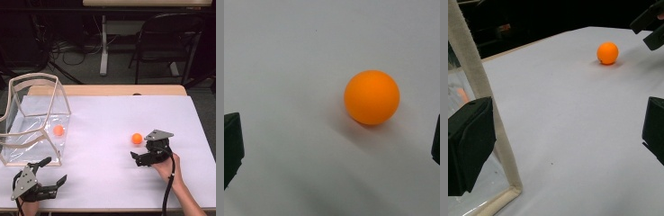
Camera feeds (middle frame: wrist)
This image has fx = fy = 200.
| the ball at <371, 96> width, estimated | 3.9 cm |
